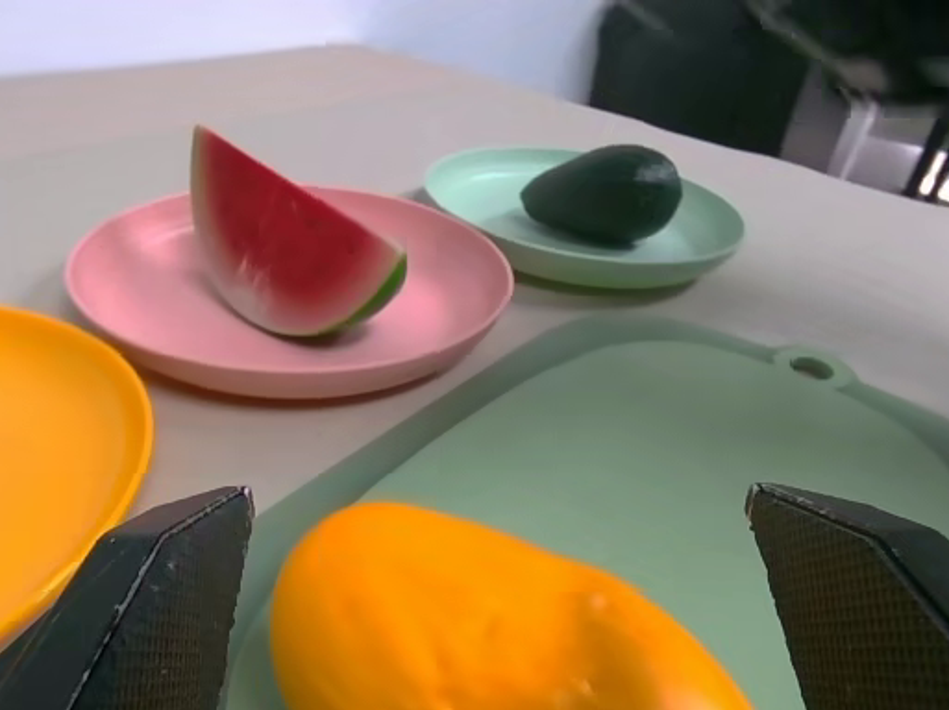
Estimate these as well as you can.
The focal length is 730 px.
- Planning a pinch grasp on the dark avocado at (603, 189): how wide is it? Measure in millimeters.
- The dark avocado at (603, 189) is approximately 76 mm in width.
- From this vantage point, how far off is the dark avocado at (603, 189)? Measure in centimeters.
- The z-distance from the camera to the dark avocado at (603, 189) is 38.5 cm.
